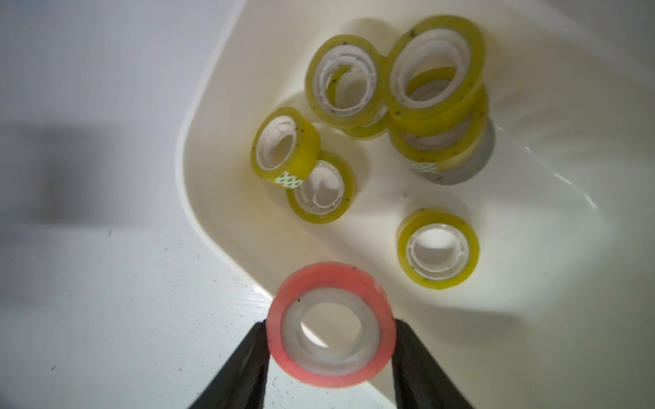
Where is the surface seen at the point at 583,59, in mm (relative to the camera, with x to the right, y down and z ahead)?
(93, -48, 83)

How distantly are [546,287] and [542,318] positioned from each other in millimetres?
19

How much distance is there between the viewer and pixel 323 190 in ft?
0.544

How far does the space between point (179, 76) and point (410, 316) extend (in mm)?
262

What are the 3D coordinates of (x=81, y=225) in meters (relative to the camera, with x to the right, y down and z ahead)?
(-0.262, 0.024, 0.243)

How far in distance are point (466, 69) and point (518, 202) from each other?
0.096m

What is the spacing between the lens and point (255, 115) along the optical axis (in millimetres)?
155

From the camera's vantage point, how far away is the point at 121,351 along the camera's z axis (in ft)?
0.830

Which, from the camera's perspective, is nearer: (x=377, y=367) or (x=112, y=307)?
(x=377, y=367)

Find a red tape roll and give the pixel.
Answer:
(331, 326)

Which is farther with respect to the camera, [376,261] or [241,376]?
[376,261]

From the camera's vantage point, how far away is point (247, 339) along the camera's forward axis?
0.081 metres

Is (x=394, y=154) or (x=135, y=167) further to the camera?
(x=135, y=167)

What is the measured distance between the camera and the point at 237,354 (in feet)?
0.242

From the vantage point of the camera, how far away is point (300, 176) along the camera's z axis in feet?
0.487

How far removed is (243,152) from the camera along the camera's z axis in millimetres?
164

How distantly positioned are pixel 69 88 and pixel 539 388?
43.5 centimetres

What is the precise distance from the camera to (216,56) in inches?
4.45
